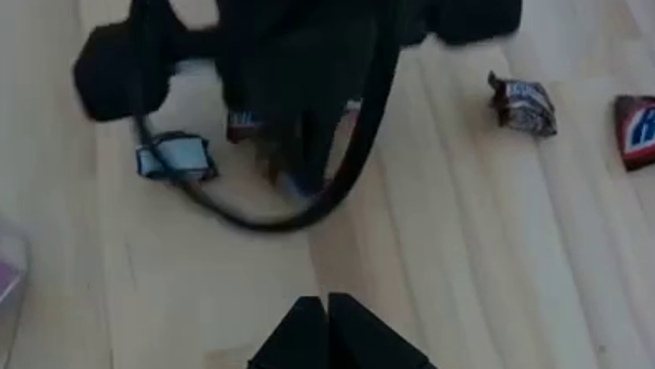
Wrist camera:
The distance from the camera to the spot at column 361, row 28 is 0.184 m.
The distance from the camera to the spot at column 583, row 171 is 0.338 m.
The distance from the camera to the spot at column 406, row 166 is 0.321 m.
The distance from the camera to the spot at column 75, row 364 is 0.255 m.
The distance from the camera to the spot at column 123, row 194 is 0.288 m.
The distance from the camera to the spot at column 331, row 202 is 0.298 m.
